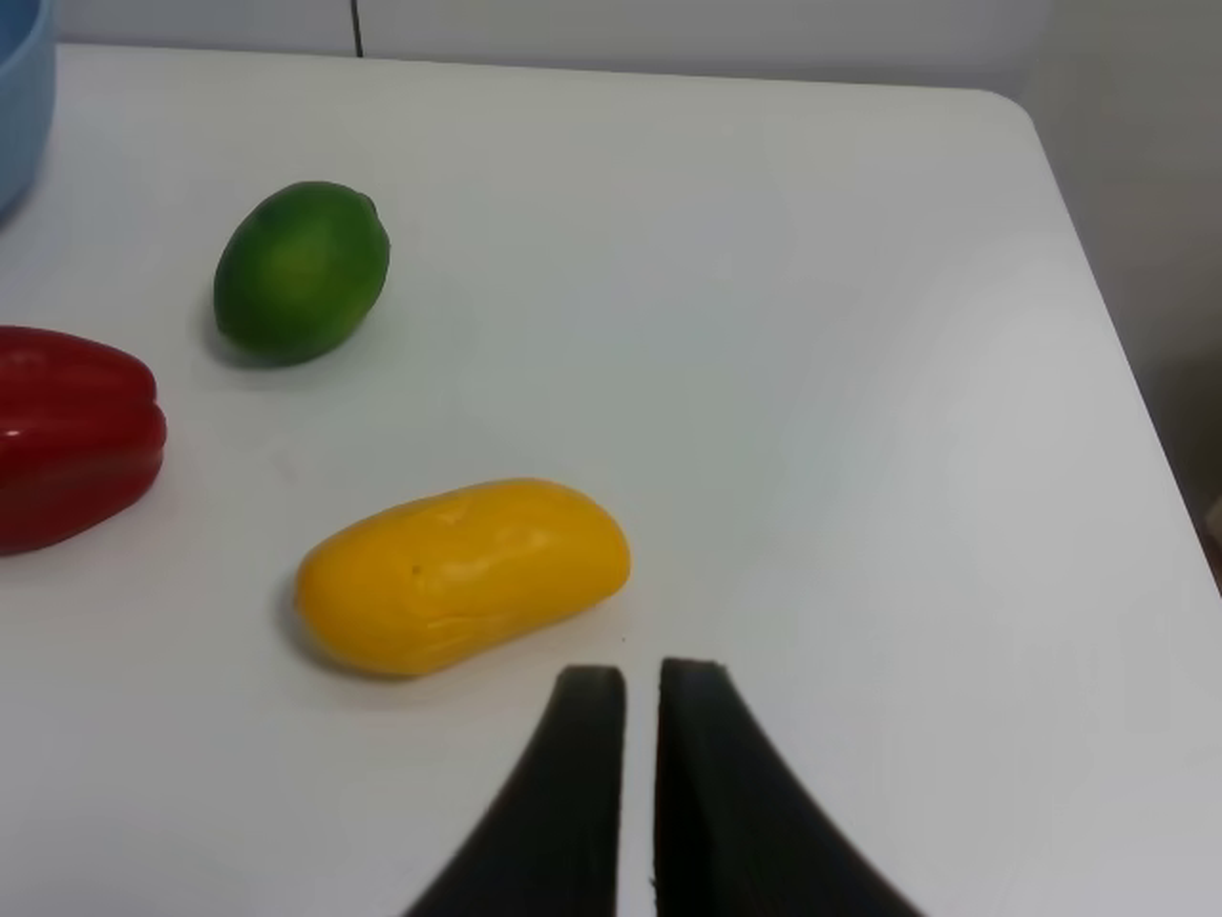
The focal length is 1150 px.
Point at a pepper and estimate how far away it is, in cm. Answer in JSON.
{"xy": [67, 430], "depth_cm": 38.9}
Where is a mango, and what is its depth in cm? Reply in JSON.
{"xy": [463, 575], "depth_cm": 37.0}
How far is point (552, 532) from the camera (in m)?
0.39
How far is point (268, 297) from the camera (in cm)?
45.6
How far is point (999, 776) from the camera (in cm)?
37.3
